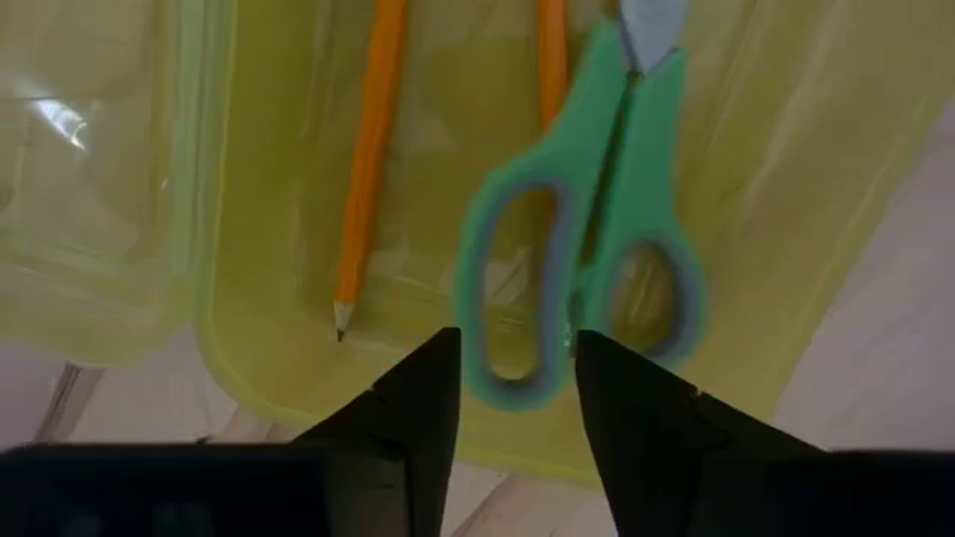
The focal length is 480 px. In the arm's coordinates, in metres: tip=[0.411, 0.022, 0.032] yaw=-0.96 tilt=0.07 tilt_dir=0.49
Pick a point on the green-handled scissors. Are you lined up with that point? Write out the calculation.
Green-handled scissors: pixel (590, 254)
Spot straight below the gripper: (517, 316)
Gap right in the image ≈ 0.016 m
Gap up in the image ≈ 0.021 m
Image right, in the arm's axes = (cos(yaw), sin(yaw)) = (cos(-0.96), sin(-0.96)) = (0.574, -0.819)
Image up, in the arm's axes = (-sin(yaw), cos(yaw)) = (0.819, 0.574)
Move = gap right × image right + gap up × image up = 0.016 × (0.574, -0.819) + 0.021 × (0.819, 0.574) = (0.026, -0.001) m
Target = tip + move = (0.411, 0.022) + (0.026, -0.001) = (0.437, 0.021) m
Length of the move = √(0.026² + (-0.001)²) = 0.026 m
Lined up (within 0.02 m)? 0.026 ≥ 0.02, so no
